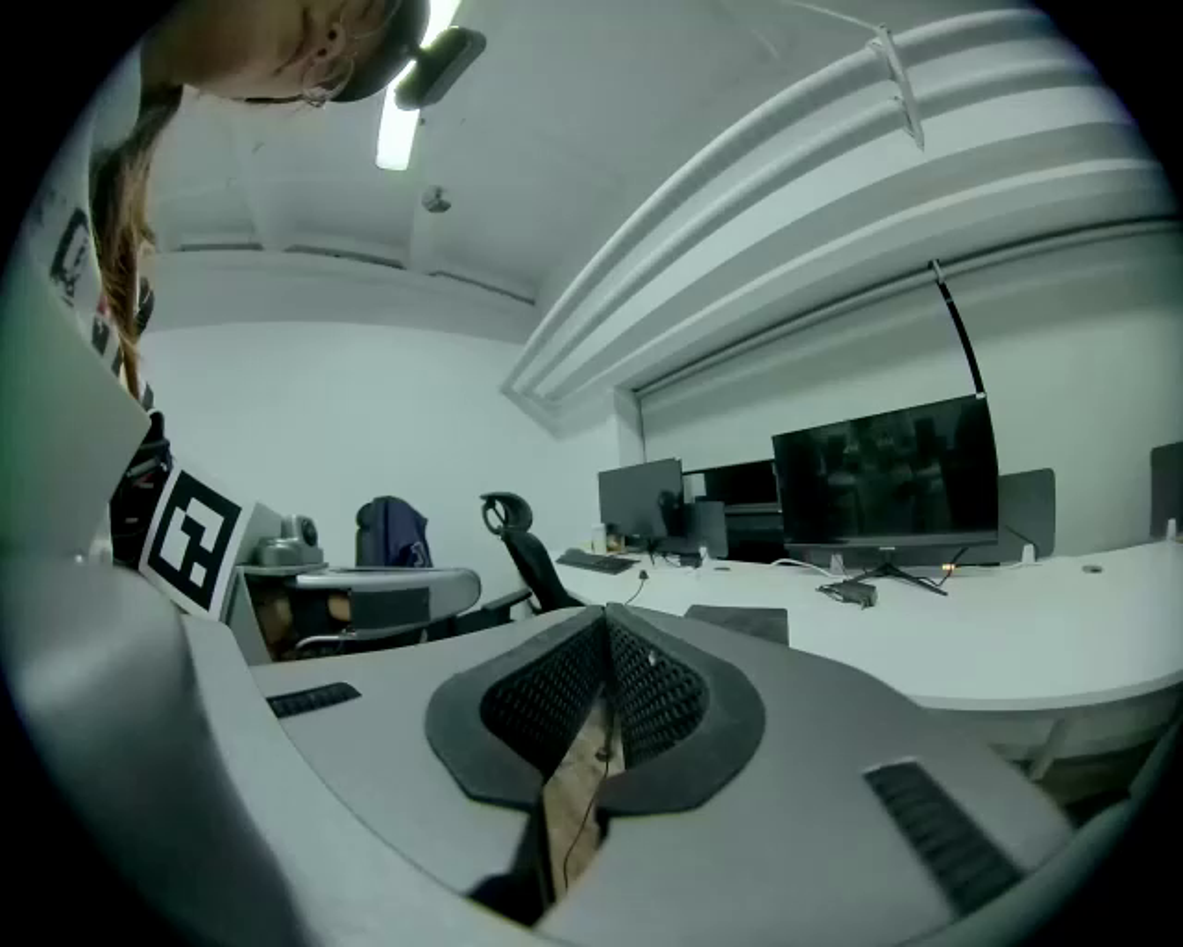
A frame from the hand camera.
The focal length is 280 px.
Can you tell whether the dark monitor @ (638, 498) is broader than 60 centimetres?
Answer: Nope.
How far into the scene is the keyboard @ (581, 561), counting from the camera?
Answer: Approximately 126 centimetres.
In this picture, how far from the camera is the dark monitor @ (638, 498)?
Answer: Approximately 132 centimetres.
